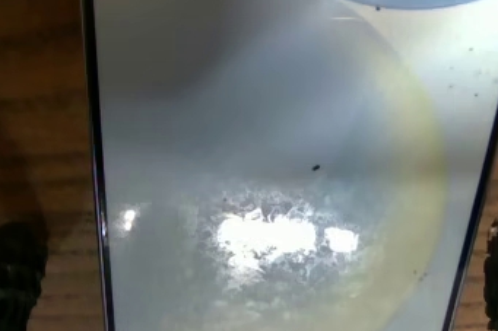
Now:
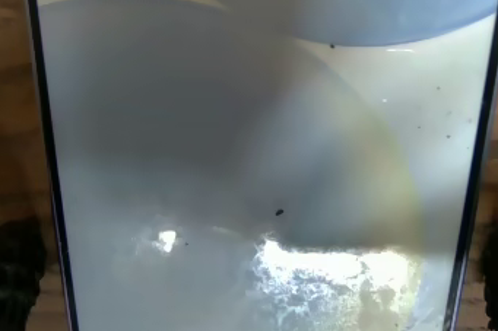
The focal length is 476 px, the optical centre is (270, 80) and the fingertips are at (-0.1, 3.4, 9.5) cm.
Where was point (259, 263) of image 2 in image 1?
[293, 218]
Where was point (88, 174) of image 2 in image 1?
[131, 134]
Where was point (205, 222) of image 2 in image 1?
[243, 178]
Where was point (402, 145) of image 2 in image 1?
[434, 102]
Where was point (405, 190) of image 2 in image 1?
[432, 147]
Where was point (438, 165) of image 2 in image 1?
[465, 121]
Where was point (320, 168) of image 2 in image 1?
[358, 124]
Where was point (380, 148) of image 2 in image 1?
[414, 105]
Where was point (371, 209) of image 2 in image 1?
[400, 165]
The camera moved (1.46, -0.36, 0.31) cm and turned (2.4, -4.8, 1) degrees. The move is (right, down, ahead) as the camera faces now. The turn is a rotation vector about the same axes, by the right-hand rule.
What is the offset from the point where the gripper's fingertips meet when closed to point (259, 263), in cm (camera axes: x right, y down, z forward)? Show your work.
Match in image 1: (293, 218)
Lens distortion: small
Without the rotation = (293, 218) rotated by (-2.4, 4.8, -1) degrees = (336, 240)
Parallax in x = 336 − 259 = 77 px
Pixels from centre = 336 − 270 = 66 px
Depth = (focal length × move right − pixels from centre × move ahead) / parallax = (476 × 1.46 − 66 × 0.31) / 77 = (694.96 − 20.46) / 77 = 674.5 / 77 = 8.8 cm
Right of the camera = (x − centre x) × depth / focal length = (259 − 270) × 8.8 / 476 = -0.2 cm
Down from the camera = (y − centre y) × depth / focal length = (263 − 80) × 8.8 / 476 = 3.4 cm
Offset = (right, down, depth) − fingertips = (-0.2, 3.4, 8.8) − (-0.1, 3.4, 9.5) = (-0.1, 0.0, -0.7) cm
Between the fingers? yes
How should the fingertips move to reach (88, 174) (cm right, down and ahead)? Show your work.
Match in image 1: (131, 134)
Lens distortion: small
Without the rotation = (131, 134) rotated by (-2.4, 4.8, -1) degrees = (174, 155)
Parallax in x = 174 − 88 = 86 px
Pixels from centre = 174 − 270 = -96 px
Depth = (focal length × move right − pixels from centre × move ahead) / parallax = (476 × 1.46 − (-96) × 0.31) / 86 = (694.96 − (-29.76)) / 86 = 724.72 / 86 = 8.4 cm
Right of the camera = (x − centre x) × depth / focal length = (88 − 270) × 8.4 / 476 = -3.2 cm
Down from the camera = (y − centre y) × depth / focal length = (174 − 80) × 8.4 / 476 = 1.7 cm
Offset = (right, down, depth) − fingertips = (-3.2, 1.7, 8.4) − (-0.1, 3.4, 9.5) = (-3.1, -1.7, -1.1) cm
Between the fingers? no
